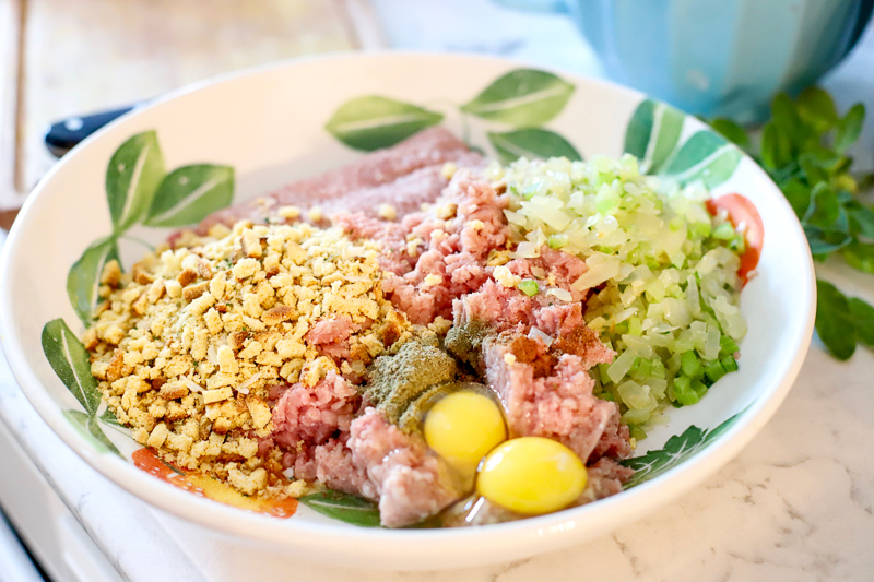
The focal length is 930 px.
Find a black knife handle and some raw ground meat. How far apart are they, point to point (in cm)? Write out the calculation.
Black knife handle: at (78, 129), depth ≈ 45.2 cm
Raw ground meat: at (460, 294), depth ≈ 36.4 cm
Gap in the image plane ≈ 20.0 cm
Depth gap = 45.2 − 36.4 = 8.8 cm
Total distance = √(gap in the image plane² + depth gap²) = √(20.0² + 8.8²) = 21.9 cm
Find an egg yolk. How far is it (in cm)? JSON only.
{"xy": [532, 475], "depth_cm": 30.3}
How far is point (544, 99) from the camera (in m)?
0.449
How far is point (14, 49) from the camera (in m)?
0.586
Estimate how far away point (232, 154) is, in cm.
44.3
